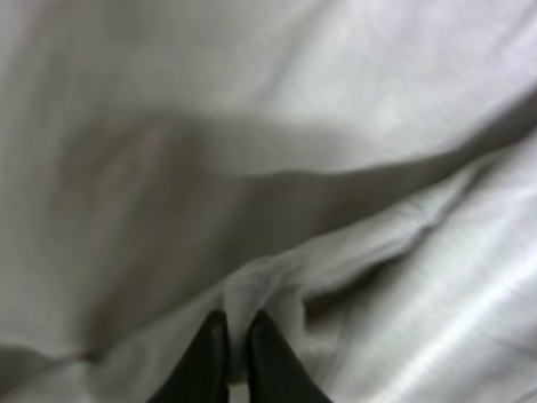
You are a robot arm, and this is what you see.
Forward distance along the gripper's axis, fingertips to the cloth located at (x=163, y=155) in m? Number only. 0.051
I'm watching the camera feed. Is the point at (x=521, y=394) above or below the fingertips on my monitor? below
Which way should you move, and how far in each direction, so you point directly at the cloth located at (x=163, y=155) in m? left by 0.025 / up by 0.028
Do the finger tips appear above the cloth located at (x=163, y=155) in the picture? no
